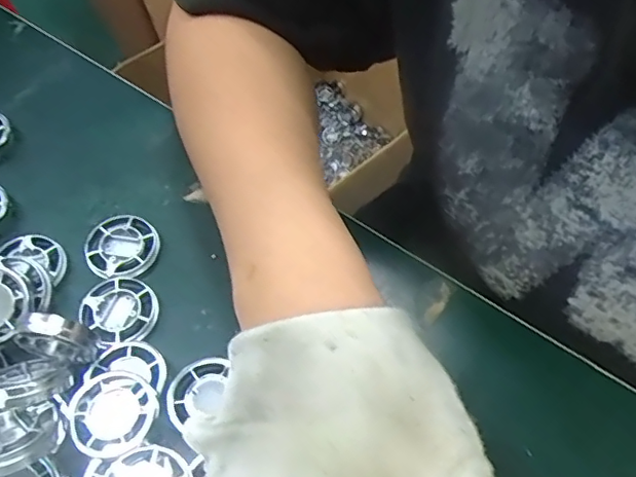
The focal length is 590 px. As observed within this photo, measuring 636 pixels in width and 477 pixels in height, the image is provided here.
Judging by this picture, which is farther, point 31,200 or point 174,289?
point 31,200

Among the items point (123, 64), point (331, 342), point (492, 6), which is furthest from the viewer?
point (123, 64)

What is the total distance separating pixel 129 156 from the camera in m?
0.38

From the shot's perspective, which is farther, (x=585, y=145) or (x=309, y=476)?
(x=585, y=145)

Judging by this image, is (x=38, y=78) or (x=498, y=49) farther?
(x=38, y=78)

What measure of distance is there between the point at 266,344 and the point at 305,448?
1.65 inches

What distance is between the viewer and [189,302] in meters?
0.32

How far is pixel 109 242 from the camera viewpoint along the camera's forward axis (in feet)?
1.08

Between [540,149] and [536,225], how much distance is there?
0.05 m

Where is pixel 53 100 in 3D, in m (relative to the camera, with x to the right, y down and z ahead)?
(-0.176, -0.092, 0.394)

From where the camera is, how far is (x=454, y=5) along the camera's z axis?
26.6 cm

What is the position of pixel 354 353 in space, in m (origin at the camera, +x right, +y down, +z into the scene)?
(0.012, 0.037, 0.193)

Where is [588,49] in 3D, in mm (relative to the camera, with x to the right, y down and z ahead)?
(120, -83, 261)

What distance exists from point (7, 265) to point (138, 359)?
0.301ft

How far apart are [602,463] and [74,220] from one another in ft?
1.01

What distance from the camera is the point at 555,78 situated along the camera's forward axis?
285 mm

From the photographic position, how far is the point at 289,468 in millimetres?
172

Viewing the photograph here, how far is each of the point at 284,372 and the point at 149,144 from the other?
235mm

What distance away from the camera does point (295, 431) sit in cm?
17.8

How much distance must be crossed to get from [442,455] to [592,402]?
0.461 feet

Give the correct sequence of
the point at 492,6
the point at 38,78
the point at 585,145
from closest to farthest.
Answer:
the point at 492,6
the point at 585,145
the point at 38,78

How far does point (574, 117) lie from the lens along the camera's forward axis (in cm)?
30.0

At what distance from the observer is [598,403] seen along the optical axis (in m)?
0.28
